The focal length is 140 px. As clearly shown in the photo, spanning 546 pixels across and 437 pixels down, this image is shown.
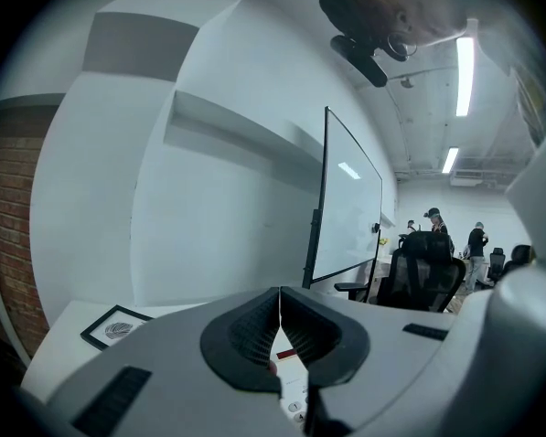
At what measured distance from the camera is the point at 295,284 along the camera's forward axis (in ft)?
3.14

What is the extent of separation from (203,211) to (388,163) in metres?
3.83

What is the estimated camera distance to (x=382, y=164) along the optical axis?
2.14 metres

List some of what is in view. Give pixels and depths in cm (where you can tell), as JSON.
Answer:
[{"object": "whiteboard", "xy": [348, 218], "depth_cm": 75.4}, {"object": "desk phone", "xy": [294, 391]}]

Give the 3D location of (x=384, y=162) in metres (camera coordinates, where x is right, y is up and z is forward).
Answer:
(2.303, 1.194, 2.270)

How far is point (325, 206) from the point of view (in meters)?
0.59

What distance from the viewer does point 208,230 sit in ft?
1.93

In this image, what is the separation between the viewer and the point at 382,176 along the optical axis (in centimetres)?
212.8

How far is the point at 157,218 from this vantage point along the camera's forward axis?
1.523 feet

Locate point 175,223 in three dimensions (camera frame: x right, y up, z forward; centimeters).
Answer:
(-40.3, -1.9, 50.5)

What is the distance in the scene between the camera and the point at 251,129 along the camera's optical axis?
0.57 meters

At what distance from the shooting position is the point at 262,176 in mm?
736

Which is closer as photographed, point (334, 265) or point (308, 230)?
point (334, 265)

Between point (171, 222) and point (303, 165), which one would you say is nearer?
point (171, 222)

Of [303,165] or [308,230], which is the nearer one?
[303,165]

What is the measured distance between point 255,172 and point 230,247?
16.01 inches

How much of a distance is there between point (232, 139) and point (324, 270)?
0.78 metres

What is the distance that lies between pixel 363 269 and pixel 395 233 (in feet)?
10.59
